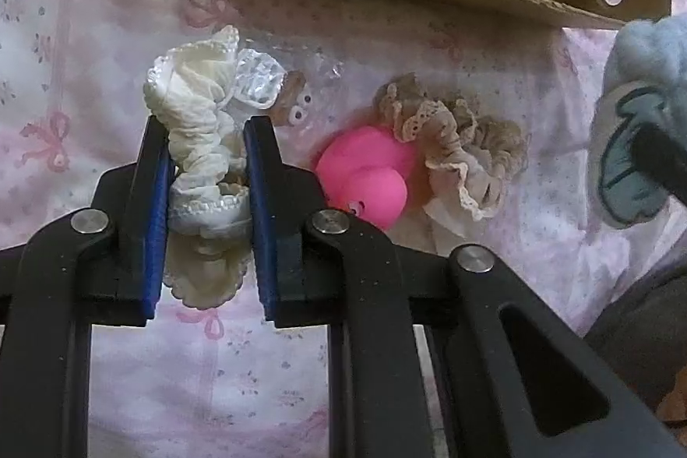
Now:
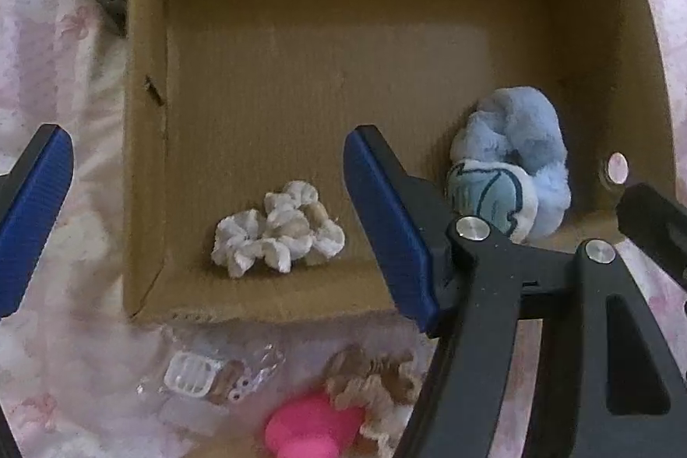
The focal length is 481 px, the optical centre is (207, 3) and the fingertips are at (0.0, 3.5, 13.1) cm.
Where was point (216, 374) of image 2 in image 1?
[282, 81]
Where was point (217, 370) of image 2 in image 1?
[282, 77]
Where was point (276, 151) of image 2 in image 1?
out of view
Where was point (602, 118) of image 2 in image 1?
out of view
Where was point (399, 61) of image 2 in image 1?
out of view
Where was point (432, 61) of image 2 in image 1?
out of view
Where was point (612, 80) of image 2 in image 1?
out of view
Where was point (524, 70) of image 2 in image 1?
out of view
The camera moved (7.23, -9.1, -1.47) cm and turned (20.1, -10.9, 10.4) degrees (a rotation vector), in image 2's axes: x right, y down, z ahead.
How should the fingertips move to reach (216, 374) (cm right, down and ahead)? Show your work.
In image 1: (282, 81)
Lens distortion: large, but it has little effect on this depth
Corrected for the turn = (282, 81) rotated by (-20.1, 10.9, -10.4) degrees = (430, 255)
Parallax in x = 430 - 216 = 214 px
Pixels from centre = 430 - 207 = 223 px
Depth = (focal length * move right - pixels from centre * move ahead) / parallax = (481 * 7.23 - 223 * (-1.47)) / 214 = (3477.63 - (-327.81)) / 214 = 3805.44 / 214 = 17.8 cm
Right of the camera: about 0.4 cm
Down from the camera: about 17.6 cm
Offset = (right, down, depth) - fingertips = (0.4, 17.6, 17.8) - (0.0, 3.5, 13.1) = (0.4, 14.1, 4.7) cm
Between the fingers? no
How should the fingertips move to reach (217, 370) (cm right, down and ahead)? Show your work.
In image 1: (282, 77)
Lens distortion: large, but it has little effect on this depth
Corrected for the turn = (282, 77) rotated by (-20.1, 10.9, -10.4) degrees = (428, 250)
Parallax in x = 428 - 217 = 211 px
Pixels from centre = 428 - 207 = 221 px
Depth = (focal length * move right - pixels from centre * move ahead) / parallax = (481 * 7.23 - 221 * (-1.47)) / 211 = (3477.63 - (-324.87)) / 211 = 3802.5 / 211 = 18.0 cm
Right of the camera: about 0.5 cm
Down from the camera: about 17.5 cm
Offset = (right, down, depth) - fingertips = (0.5, 17.5, 18.0) - (0.0, 3.5, 13.1) = (0.5, 14.0, 4.9) cm
Between the fingers? no
